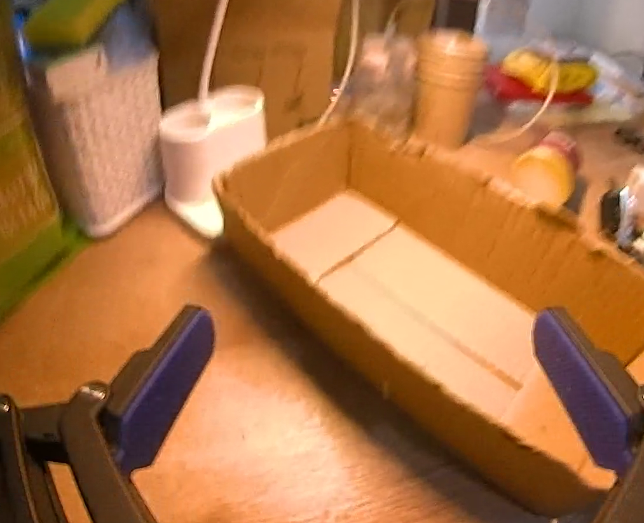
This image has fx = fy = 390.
**Determine whether the spot at x=234, y=88 or the spot at x=345, y=62 is closer to the camera.**
the spot at x=234, y=88

**Determine whether the spot at x=112, y=372 or the spot at x=545, y=193 is closer to the camera.**
the spot at x=112, y=372

**Determine whether the spot at x=263, y=422 or the spot at x=548, y=33 is closer to the camera.**
the spot at x=263, y=422

**How far back from the lens is the spot at x=269, y=414? I need it in metres.**
roughly 0.189 meters

**Next, the distance between the spot at x=345, y=62 and the spot at x=112, y=372. I need it in metres.**
roughly 0.368 meters

